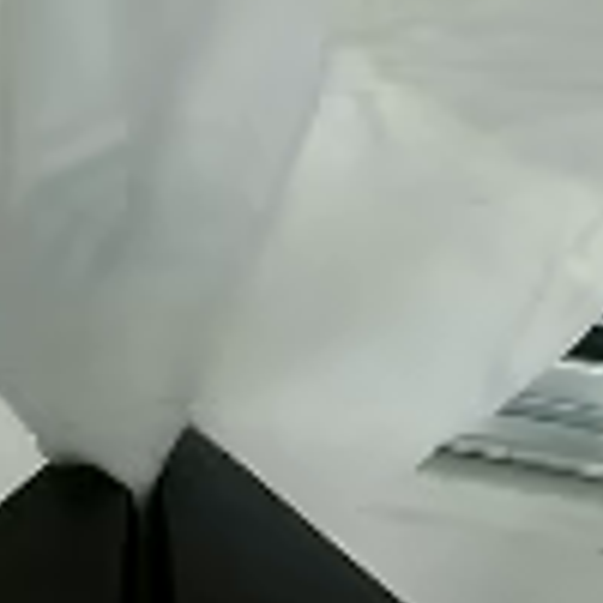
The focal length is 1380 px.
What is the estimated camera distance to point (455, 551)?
47.0cm

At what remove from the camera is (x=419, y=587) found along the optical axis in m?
0.476

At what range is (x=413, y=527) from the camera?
467mm

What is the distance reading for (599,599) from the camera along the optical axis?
0.473 meters

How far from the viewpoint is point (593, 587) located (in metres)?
0.472
